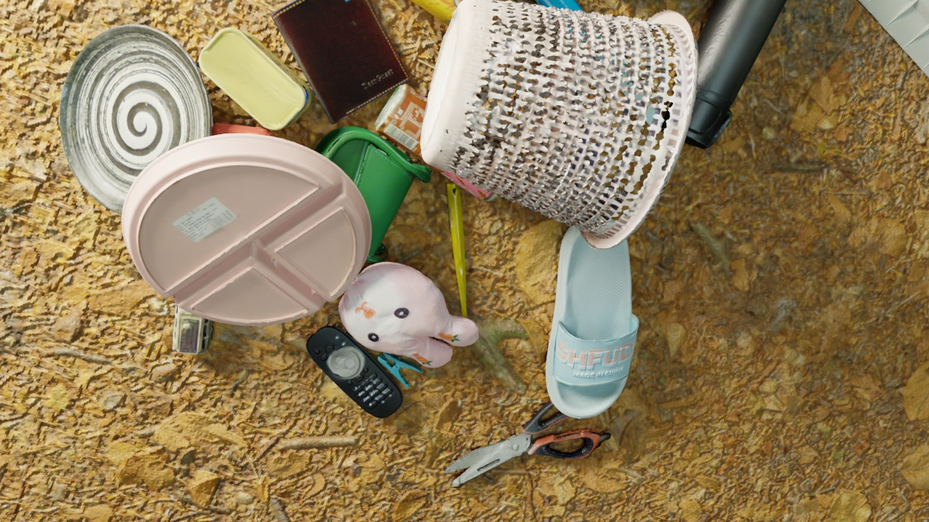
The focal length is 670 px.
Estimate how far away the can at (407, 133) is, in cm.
70.4
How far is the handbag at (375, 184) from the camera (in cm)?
70.1
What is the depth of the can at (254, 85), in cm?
64.2
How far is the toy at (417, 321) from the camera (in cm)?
74.1
